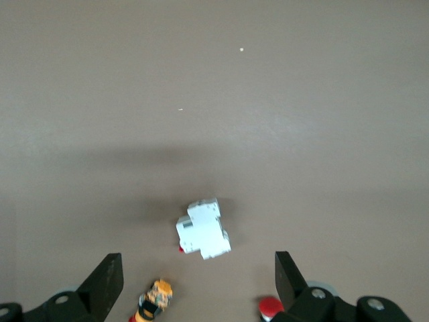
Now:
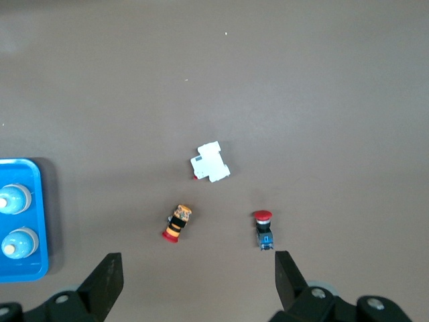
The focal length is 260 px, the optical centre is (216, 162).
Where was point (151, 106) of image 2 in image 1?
[129, 141]
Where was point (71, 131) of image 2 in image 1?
[14, 167]
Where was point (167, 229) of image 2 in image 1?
[137, 315]
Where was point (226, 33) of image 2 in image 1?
[241, 49]
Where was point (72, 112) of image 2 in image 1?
[16, 140]
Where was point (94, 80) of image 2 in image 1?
[52, 99]
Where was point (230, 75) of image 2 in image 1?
[243, 108]
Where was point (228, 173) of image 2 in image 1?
[227, 248]
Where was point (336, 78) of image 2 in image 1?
[389, 123]
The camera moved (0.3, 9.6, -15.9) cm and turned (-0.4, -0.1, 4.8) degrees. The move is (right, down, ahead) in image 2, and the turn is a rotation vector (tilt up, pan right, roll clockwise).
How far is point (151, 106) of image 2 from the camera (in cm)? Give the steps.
In image 1: (129, 141)
Lens distortion: small
Corrected for the turn = (129, 141) rotated by (0.4, 0.1, -4.8) degrees = (128, 147)
Disparity in y = 147 - 106 = 41 px
Pixels from centre = 147 - 162 = -15 px
Depth = (focal length * move down - pixels from centre * move ahead) / disparity = (260 * 9.6 - (-15) * (-15.9)) / 41 = (2496 - 238.5) / 41 = 2257.5 / 41 = 55.1 cm
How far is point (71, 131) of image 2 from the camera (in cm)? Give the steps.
In image 1: (14, 167)
Lens distortion: small
Corrected for the turn = (14, 167) rotated by (0.4, 0.1, -4.8) degrees = (16, 182)
Disparity in x = 16 - 71 = -55 px
Pixels from centre = 16 - 216 = -200 px
Depth = (focal length * move right - pixels from centre * move ahead) / disparity = (260 * 0.3 - (-200) * (-15.9)) / (-55) = (78 - 3180) / (-55) = -3102 / (-55) = 56.4 cm
